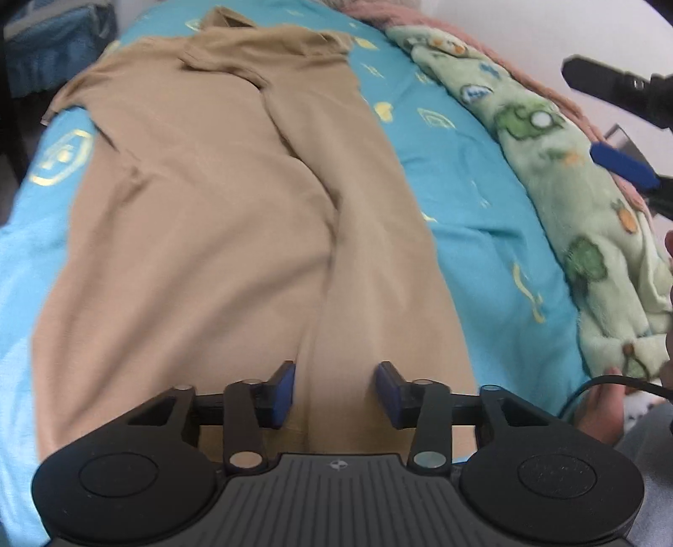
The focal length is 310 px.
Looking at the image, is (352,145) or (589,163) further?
(589,163)

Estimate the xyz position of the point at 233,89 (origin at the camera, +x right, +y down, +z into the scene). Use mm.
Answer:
(-114, -219, 270)

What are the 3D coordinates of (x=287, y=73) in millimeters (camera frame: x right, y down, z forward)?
(-65, -277, 318)

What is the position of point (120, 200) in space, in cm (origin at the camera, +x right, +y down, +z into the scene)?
(-14.8, -6.3, 16.7)

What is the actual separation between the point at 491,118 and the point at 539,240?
31.3 cm

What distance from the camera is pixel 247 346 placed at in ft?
0.538

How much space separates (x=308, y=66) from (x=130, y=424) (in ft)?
1.435

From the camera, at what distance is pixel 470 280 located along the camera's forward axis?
10.54 inches

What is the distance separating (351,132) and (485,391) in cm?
27.1

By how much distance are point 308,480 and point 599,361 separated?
438 millimetres

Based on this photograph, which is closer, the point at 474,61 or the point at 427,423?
the point at 427,423

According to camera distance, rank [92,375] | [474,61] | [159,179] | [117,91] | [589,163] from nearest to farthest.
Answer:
1. [92,375]
2. [159,179]
3. [117,91]
4. [589,163]
5. [474,61]

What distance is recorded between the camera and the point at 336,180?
22.9cm

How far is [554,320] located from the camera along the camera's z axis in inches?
12.67

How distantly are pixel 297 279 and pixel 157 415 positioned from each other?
0.126 m

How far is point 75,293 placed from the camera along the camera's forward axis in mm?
129

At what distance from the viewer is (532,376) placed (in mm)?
248

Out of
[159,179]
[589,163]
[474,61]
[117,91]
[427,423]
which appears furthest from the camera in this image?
[474,61]

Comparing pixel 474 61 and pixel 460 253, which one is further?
pixel 474 61

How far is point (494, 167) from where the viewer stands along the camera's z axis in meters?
0.471

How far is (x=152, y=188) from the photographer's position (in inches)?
7.11

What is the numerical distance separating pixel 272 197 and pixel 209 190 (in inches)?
1.82

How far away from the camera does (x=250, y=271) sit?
0.179 meters
